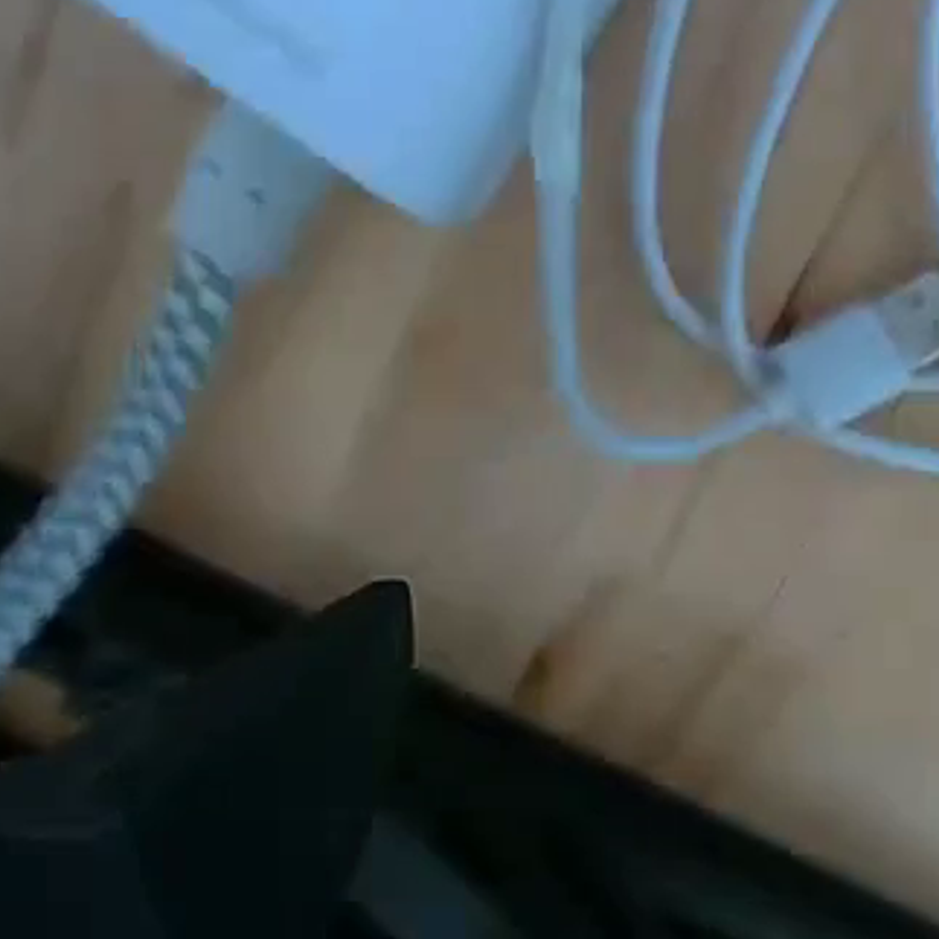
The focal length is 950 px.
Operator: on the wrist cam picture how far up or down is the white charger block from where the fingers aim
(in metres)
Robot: up: 0.065
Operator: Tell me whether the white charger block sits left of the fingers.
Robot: yes
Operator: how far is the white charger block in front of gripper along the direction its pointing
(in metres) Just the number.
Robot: 0.017
